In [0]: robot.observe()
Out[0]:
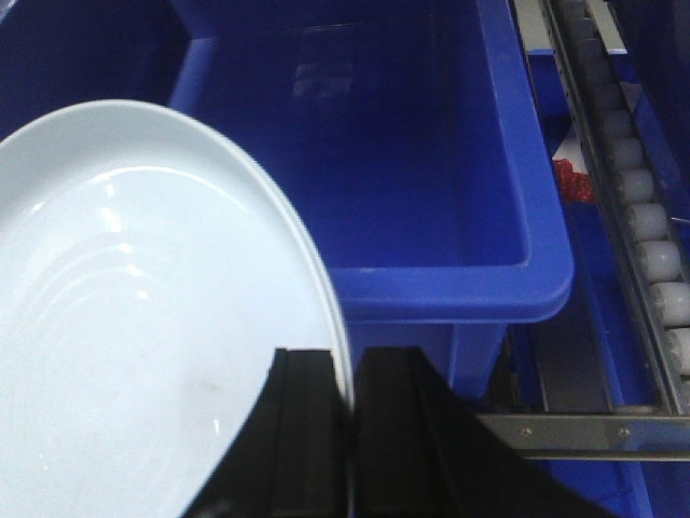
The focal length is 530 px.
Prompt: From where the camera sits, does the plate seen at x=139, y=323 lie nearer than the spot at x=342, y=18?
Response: Yes

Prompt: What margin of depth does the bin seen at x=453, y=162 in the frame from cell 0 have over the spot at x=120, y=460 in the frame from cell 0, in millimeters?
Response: 302

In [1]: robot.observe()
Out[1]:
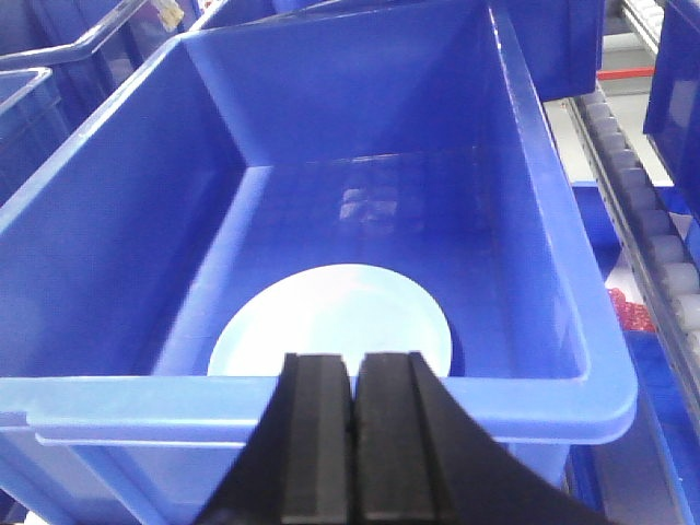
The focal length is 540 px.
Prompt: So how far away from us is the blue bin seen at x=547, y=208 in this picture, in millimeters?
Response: 279

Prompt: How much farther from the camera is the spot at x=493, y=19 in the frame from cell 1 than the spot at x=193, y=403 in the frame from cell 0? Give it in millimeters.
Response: 343

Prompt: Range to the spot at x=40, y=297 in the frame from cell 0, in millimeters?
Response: 171

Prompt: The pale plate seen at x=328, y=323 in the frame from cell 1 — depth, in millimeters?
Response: 446

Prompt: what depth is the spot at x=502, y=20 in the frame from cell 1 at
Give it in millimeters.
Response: 489

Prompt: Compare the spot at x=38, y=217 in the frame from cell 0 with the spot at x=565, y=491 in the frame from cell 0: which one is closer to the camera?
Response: spot at x=565, y=491 in the frame from cell 0

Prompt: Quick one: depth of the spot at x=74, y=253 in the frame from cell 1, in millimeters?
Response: 404

